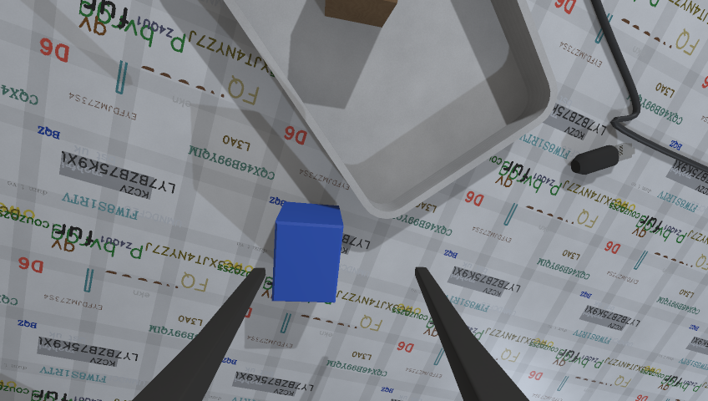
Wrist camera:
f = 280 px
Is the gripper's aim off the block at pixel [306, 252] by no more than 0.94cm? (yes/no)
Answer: No.
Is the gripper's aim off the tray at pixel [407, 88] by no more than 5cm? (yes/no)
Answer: No.
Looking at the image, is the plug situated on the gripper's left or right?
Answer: right
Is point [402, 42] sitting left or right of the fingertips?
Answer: Right.
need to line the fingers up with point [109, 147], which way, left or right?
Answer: Left!
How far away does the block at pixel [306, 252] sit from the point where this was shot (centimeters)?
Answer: 17.2cm from the camera.
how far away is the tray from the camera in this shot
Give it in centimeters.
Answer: Roughly 19.6cm from the viewpoint.
